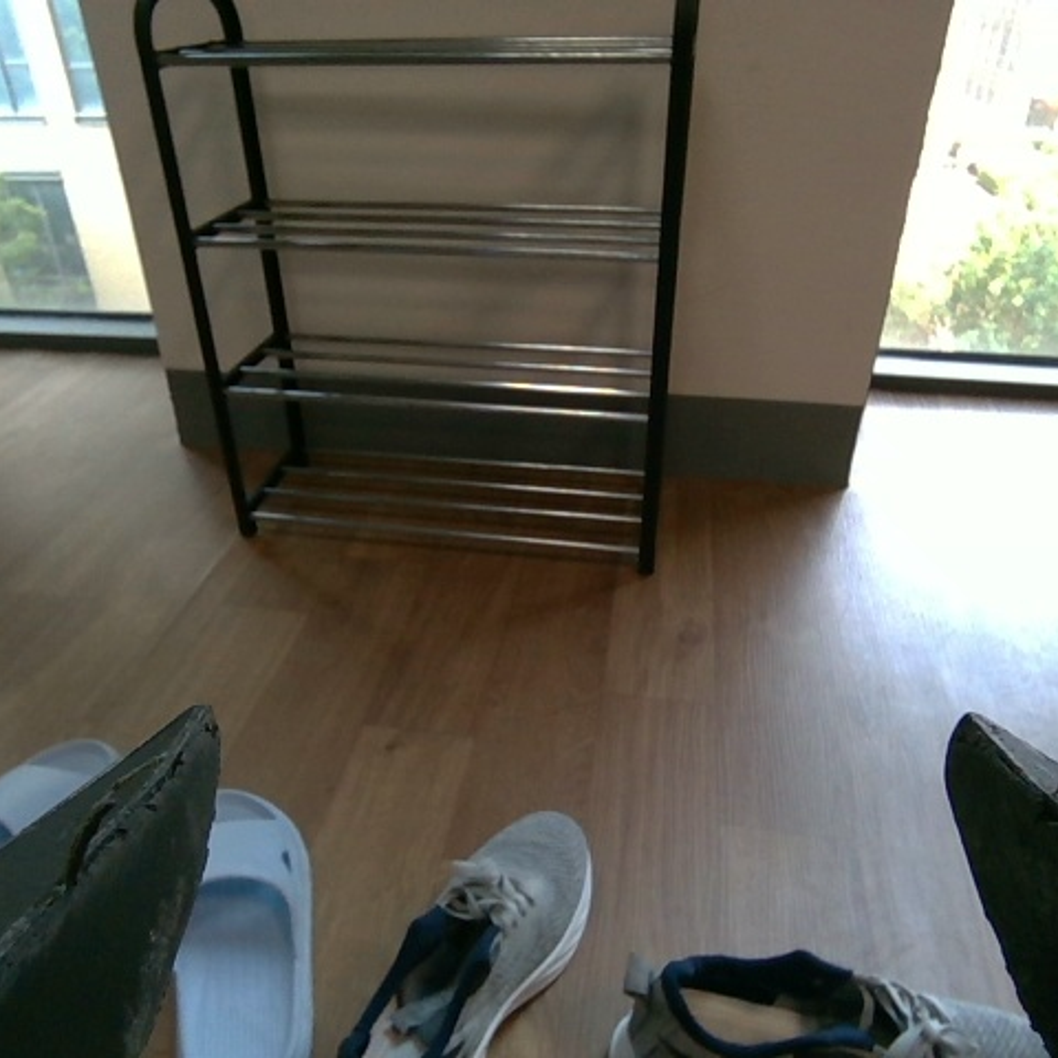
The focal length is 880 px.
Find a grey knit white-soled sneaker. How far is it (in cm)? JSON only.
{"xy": [503, 926], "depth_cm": 55.1}
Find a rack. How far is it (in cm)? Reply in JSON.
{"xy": [567, 505], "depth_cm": 111.5}
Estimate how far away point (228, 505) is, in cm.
112.0
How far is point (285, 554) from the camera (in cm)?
102.1
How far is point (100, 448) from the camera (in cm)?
125.1
